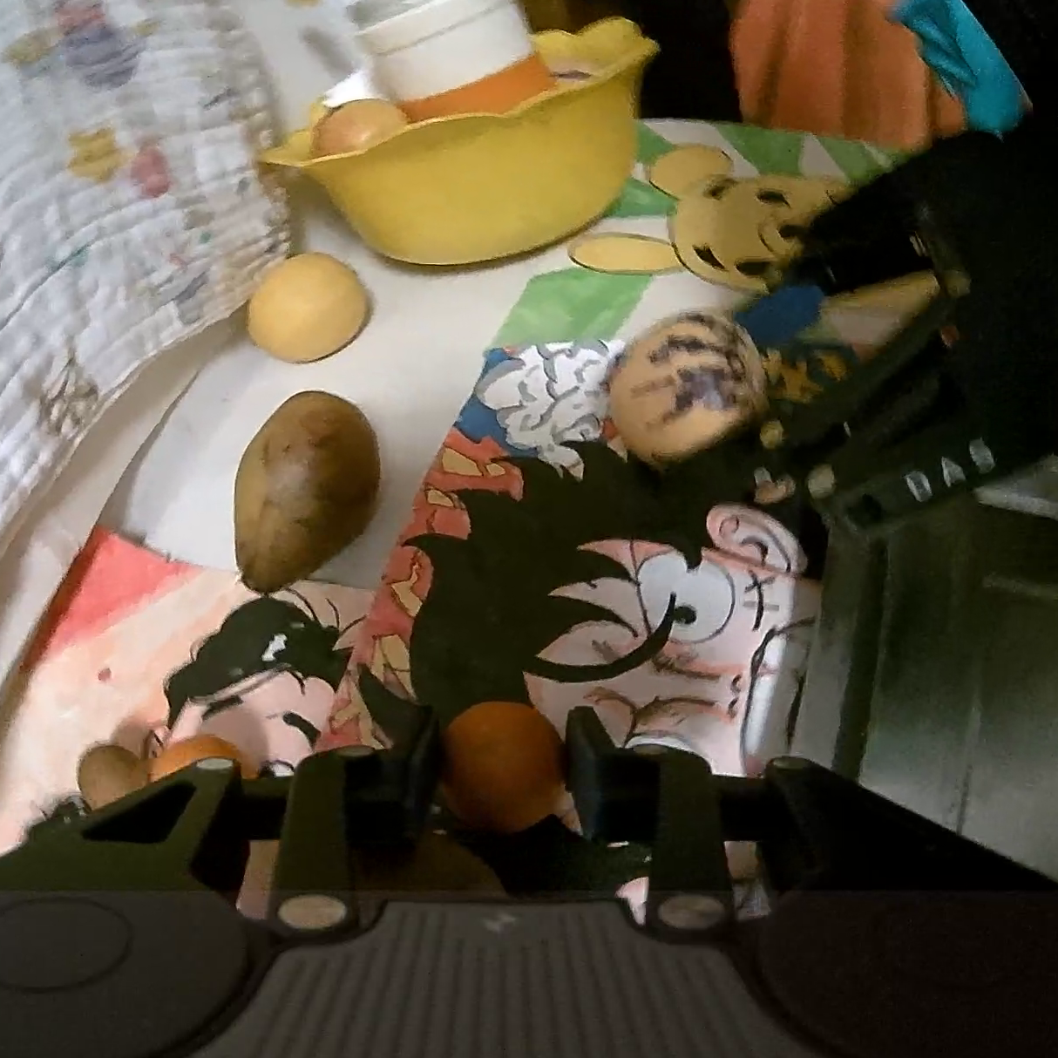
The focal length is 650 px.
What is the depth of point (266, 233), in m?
0.29
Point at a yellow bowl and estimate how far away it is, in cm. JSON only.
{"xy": [474, 186], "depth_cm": 26.0}
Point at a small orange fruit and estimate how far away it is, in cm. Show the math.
Location: (503, 756)
Edges: (502, 701), (504, 831)
Size in the image = sqrt((504 - 502)**2 + (831 - 701)**2) = 130 px
Real size ~ 3.2 cm
Depth = focal length * real size / size in the image = 650 * 3.2 / 130 = 16.0 cm
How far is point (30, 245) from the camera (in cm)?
17.6
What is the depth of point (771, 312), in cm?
19.0
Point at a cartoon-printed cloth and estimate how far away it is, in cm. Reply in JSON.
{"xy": [33, 197], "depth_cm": 16.9}
